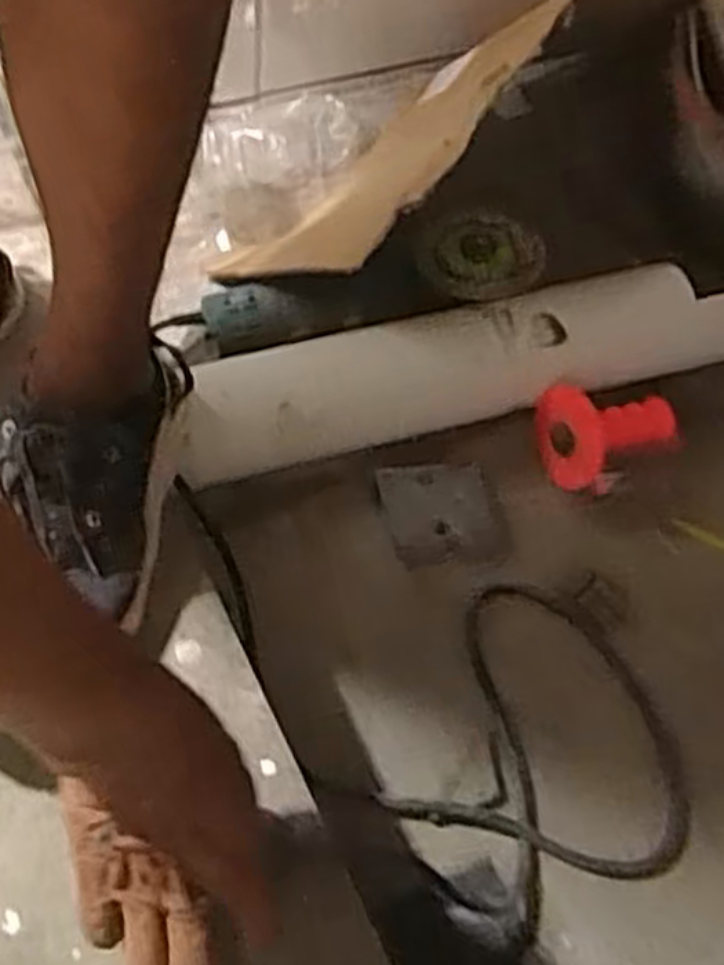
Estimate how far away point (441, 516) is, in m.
0.775
